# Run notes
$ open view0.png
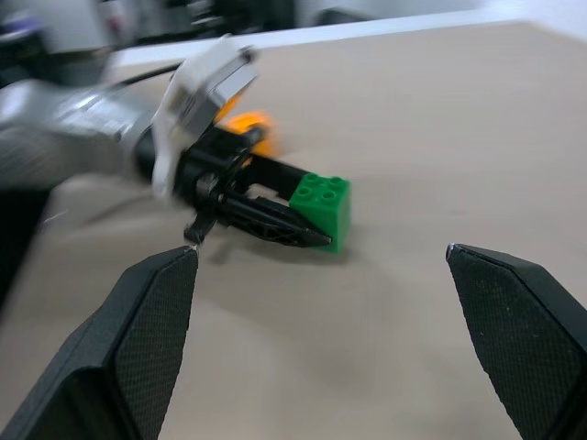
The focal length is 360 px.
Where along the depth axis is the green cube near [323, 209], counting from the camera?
Approx. 22.7 centimeters.
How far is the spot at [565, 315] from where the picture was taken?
Approx. 6.4 centimeters.
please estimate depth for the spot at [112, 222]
Approx. 29.4 centimeters.
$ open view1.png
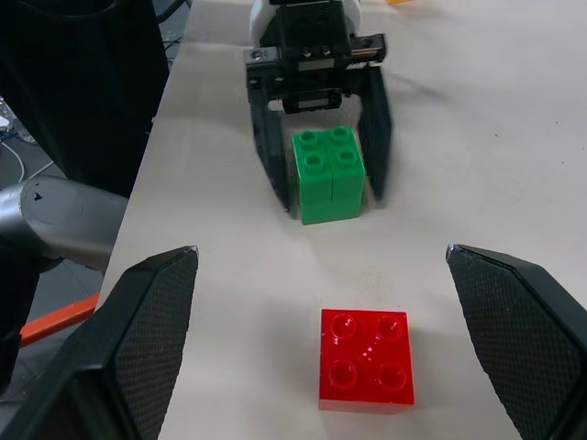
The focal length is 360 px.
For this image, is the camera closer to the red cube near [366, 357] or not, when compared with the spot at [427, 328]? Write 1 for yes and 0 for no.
1
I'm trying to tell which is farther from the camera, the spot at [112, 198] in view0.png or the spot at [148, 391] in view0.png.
The spot at [112, 198] in view0.png.
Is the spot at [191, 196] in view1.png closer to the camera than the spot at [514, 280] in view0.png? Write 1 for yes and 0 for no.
0
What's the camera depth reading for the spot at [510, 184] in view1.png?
Approx. 19.6 centimeters.
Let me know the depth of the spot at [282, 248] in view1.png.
Approx. 18.2 centimeters.
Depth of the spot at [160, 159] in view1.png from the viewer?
Approx. 21.9 centimeters.
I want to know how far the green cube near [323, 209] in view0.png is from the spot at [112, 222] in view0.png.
Approx. 17.8 centimeters.
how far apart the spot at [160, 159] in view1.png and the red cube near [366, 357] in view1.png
Approx. 16.5 centimeters.
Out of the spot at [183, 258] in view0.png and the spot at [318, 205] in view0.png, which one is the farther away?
The spot at [318, 205] in view0.png.
